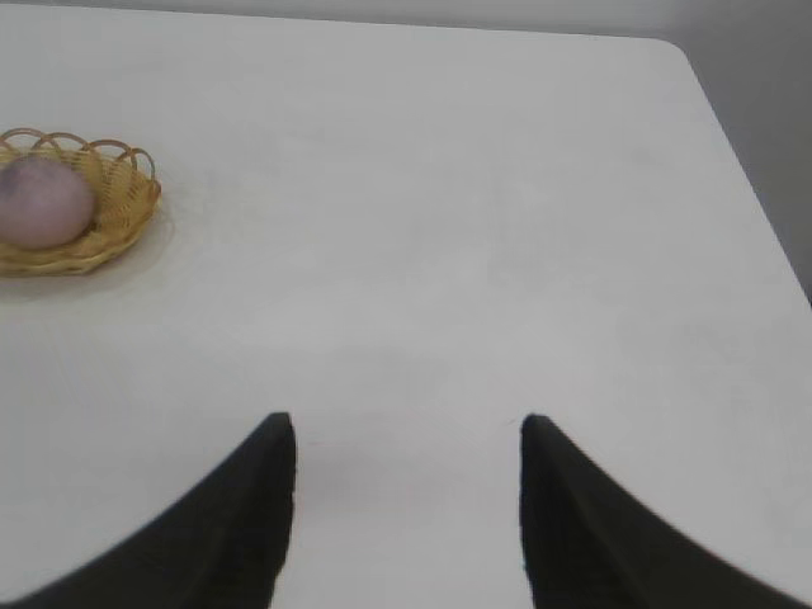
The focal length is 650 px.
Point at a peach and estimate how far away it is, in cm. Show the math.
Pixel: (42, 199)
Edge pixels: (47, 159), (47, 248)
Apparent size = 248 - 159 = 89 px
Physical size ~ 6.0 cm
Distance from the camera = focal length * physical size / apparent size = 650 * 6.0 / 89 = 43.8 cm
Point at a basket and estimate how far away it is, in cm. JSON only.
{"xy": [128, 199], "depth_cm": 47.3}
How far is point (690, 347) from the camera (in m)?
0.433
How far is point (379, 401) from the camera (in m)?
0.389
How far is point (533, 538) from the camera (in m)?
0.111
